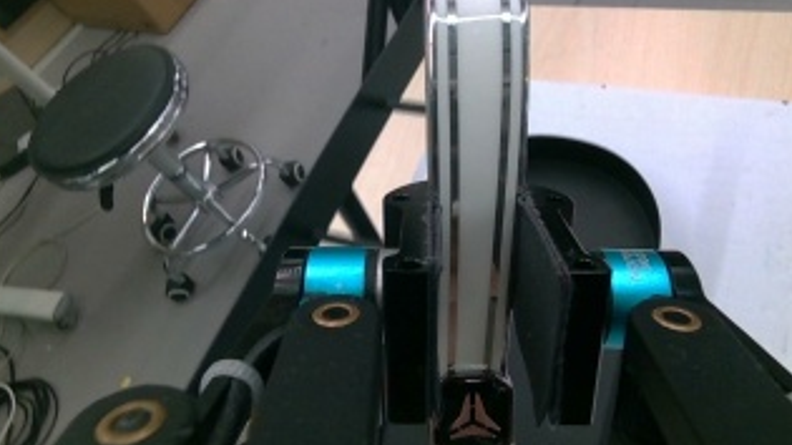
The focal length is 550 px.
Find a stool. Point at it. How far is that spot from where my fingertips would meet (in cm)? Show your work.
Where the fingertips would meet: pixel (466, 239), depth ≈ 11.4 cm
Stool: pixel (111, 116), depth ≈ 97.7 cm
Forward = object depth - fingertip depth = 97.7 - 11.4 = 86.3 cm
Right of the fingertips ≈ -56.4 cm
Down from the fingertips ≈ -16.4 cm
Distance = √(forward² + right² + down²) = √(86.3² + (-56.4)² + (-16.4)²) = 104.4 cm
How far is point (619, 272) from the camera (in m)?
0.080
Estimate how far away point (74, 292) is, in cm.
140.2
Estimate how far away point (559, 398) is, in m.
0.080
